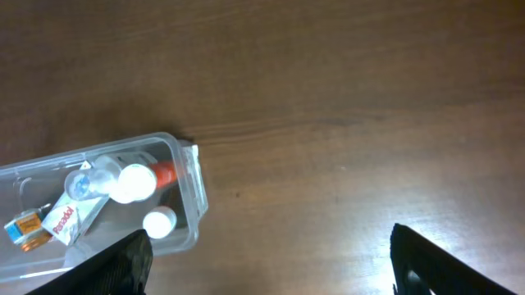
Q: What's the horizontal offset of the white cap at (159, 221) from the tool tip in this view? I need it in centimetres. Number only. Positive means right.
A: -10.7
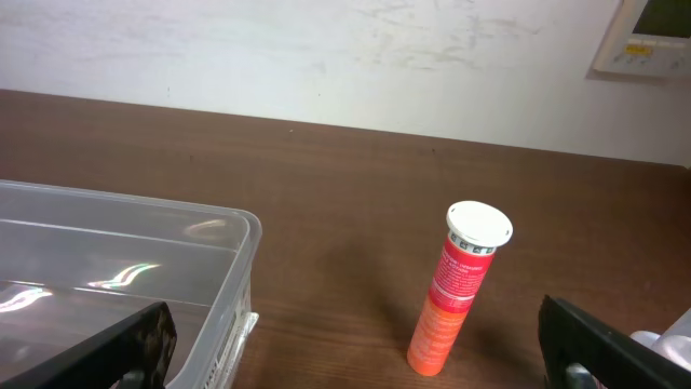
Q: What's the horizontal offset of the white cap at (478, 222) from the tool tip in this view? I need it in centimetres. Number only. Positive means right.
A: 7.2
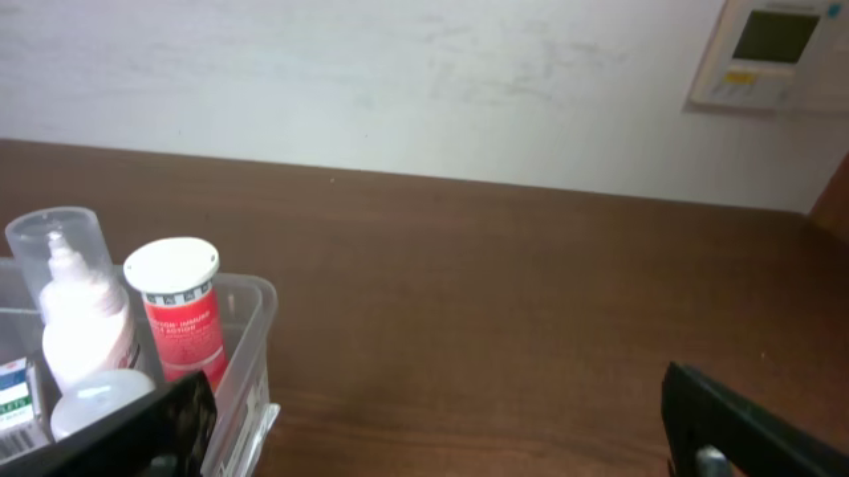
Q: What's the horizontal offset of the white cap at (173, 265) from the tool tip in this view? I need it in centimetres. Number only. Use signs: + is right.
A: -10.0
